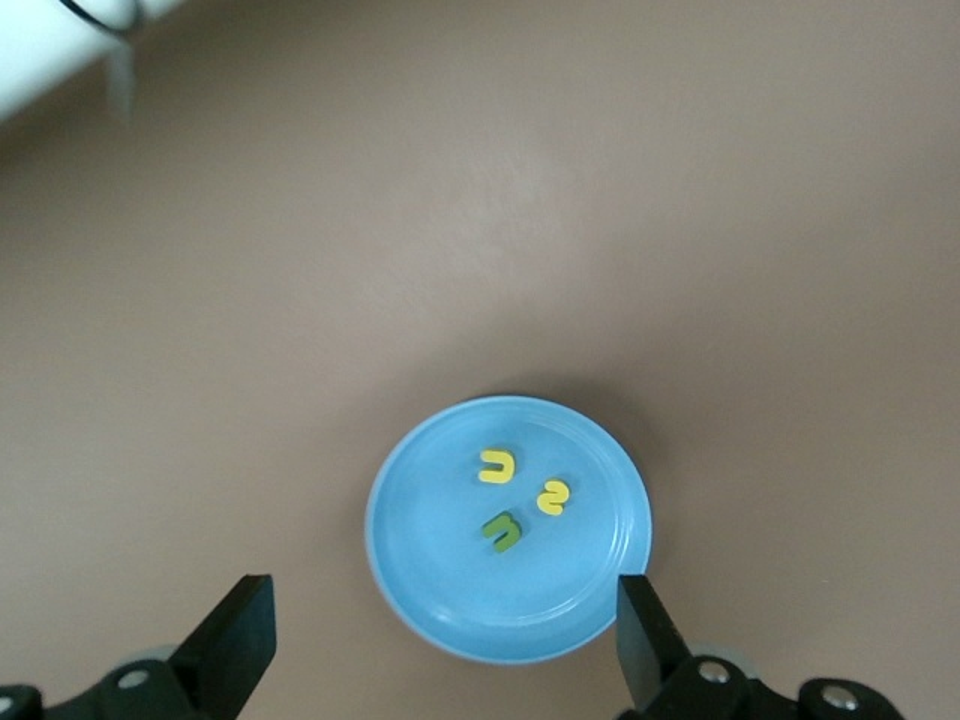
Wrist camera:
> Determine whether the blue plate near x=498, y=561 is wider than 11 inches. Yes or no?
No
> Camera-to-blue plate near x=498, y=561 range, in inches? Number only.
16.7
